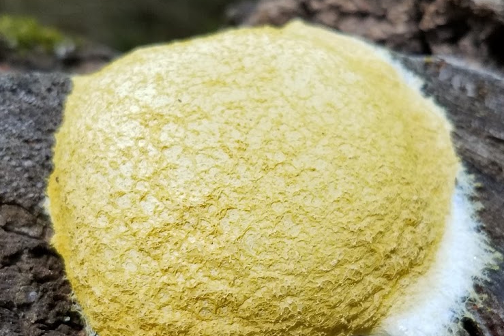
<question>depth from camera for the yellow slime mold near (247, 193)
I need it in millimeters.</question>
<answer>86 mm</answer>
